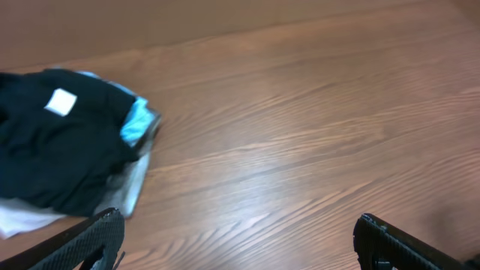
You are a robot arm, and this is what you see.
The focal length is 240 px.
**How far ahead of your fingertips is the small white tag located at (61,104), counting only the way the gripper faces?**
About 10.5 in.

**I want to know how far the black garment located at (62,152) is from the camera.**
About 13.9 in.

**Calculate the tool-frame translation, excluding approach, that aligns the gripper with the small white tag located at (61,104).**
Left: 10.4 in, then down: 1.7 in.

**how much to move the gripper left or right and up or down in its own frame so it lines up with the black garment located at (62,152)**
Left: 10.3 in, then down: 4.1 in.

